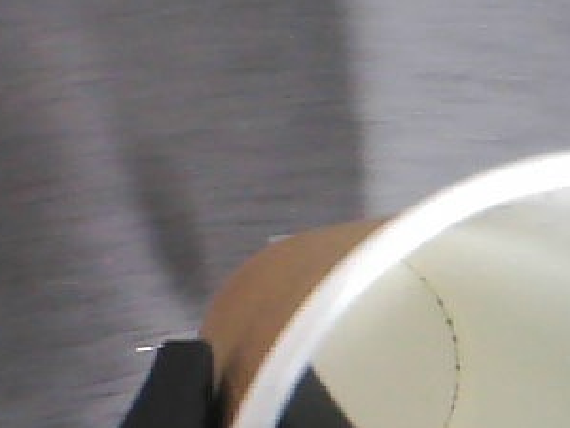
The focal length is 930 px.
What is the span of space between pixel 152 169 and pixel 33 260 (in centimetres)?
4.1

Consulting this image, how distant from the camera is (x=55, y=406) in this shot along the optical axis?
0.25 metres

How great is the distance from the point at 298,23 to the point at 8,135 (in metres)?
0.09

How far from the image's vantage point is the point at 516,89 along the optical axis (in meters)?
0.27

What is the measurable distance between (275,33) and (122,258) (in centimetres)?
7.7

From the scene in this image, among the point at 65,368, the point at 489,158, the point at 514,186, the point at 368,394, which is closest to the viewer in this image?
the point at 514,186

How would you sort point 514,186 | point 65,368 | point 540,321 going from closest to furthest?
point 514,186 < point 540,321 < point 65,368

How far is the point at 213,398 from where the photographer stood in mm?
107

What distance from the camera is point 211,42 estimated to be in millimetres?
261

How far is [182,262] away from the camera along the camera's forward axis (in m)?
0.26

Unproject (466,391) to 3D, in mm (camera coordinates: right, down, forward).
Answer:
(35, 35, 189)

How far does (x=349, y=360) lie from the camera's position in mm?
196

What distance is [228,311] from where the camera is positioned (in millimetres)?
137

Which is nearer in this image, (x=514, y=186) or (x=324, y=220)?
(x=514, y=186)

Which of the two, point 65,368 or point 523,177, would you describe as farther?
point 65,368

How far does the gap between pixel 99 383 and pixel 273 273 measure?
0.473 feet

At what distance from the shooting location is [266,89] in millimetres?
264

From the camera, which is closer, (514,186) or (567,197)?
(514,186)

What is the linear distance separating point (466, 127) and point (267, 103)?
0.189 ft

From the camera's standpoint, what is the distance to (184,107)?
259mm

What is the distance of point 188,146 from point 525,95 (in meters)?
0.10

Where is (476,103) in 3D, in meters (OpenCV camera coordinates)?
(0.055, -0.032, 0.272)

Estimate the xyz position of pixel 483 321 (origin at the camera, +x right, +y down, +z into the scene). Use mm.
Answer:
(37, 20, 178)
